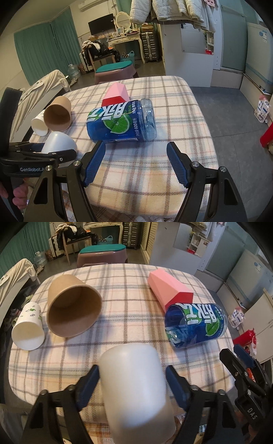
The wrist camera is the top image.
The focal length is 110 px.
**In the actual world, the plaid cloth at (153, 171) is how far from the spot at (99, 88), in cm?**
36 cm

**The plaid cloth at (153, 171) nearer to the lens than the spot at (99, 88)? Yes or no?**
yes

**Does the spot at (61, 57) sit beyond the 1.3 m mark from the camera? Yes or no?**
yes

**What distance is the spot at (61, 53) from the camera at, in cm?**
248 cm

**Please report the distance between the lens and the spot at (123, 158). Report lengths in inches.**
7 in

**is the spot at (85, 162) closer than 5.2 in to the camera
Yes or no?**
yes

